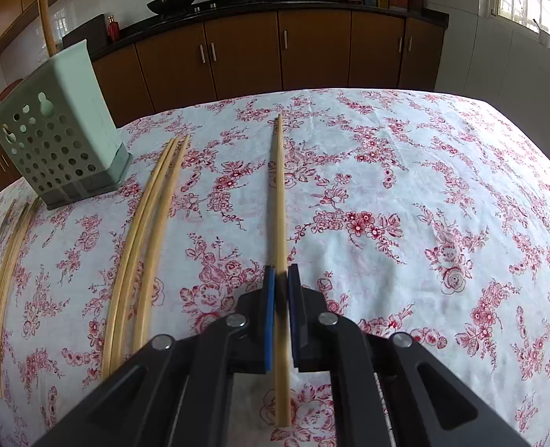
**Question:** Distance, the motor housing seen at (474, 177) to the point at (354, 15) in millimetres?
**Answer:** no motor housing in view

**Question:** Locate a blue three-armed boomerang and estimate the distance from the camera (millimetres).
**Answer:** not in view

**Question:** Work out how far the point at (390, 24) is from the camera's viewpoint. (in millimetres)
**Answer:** 929 mm

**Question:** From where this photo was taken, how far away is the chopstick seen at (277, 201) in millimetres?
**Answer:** 167 mm

